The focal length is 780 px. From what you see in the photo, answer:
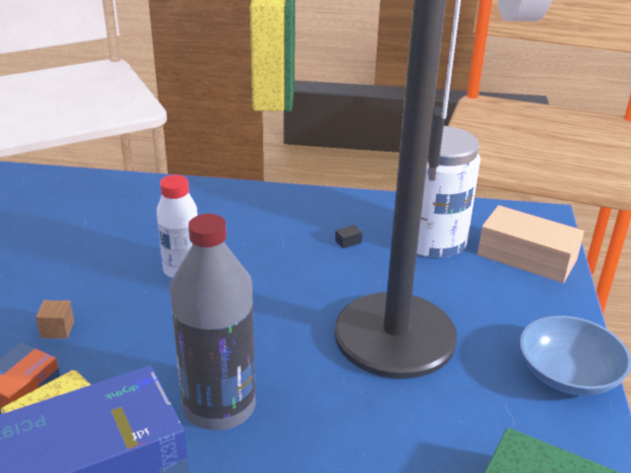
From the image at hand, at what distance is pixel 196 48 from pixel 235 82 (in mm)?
144

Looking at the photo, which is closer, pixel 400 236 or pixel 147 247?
pixel 400 236

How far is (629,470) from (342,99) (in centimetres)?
207.2

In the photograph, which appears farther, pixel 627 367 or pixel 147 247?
pixel 147 247

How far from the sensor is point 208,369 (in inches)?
26.31

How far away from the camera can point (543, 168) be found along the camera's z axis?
1703mm

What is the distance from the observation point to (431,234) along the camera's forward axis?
91.6 cm

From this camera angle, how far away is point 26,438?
0.415 metres

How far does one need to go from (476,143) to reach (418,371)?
0.908 feet

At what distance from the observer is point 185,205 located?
854mm

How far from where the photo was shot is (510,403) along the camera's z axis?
748 millimetres

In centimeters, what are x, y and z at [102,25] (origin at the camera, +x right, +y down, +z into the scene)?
(-57.6, -57.1, 210.5)

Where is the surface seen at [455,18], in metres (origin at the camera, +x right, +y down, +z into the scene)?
(0.089, -0.139, 0.500)

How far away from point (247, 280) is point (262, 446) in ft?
0.511

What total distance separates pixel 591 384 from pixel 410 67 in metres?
0.359

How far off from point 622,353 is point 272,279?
377 mm

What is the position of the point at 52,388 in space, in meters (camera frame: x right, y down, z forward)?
(-0.236, 0.137, 0.700)

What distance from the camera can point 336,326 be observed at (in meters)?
0.814

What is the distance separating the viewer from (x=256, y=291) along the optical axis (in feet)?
2.891

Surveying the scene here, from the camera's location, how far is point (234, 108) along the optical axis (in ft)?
7.625
